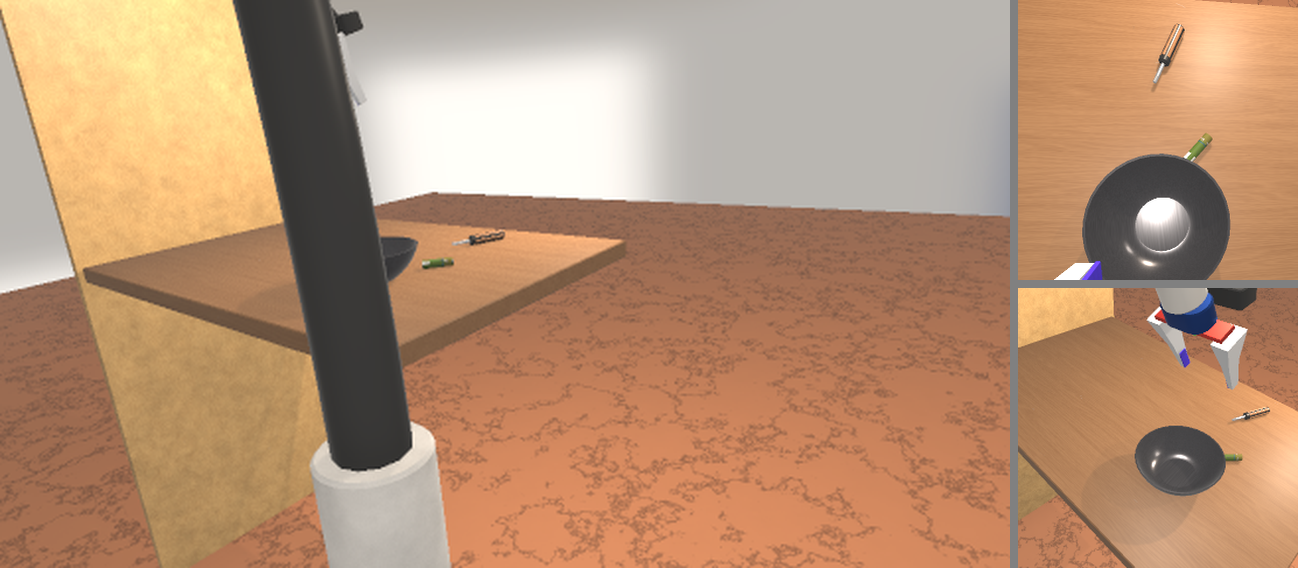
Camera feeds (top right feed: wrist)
Q: What's the distance from my viewpoint to point x=1233, y=198, in cm? Leave out the unit.
A: 32.9
Q: How far does the camera sit from the bowl located at x=1156, y=227, in cm? Leave out the unit.
A: 32.4
Q: what depth is the battery located at x=1199, y=147 at
[cm] Leave out the unit.
A: 34.6
